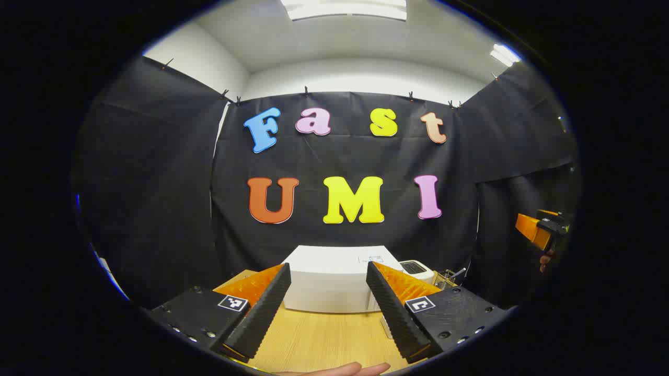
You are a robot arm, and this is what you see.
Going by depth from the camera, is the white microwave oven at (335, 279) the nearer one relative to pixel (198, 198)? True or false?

true

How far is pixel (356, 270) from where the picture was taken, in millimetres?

434 mm.

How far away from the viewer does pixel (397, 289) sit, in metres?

That's 0.087 m.

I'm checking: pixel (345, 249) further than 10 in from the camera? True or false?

true

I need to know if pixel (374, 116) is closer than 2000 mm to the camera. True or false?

true

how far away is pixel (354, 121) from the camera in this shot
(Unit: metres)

Around 0.975 m.

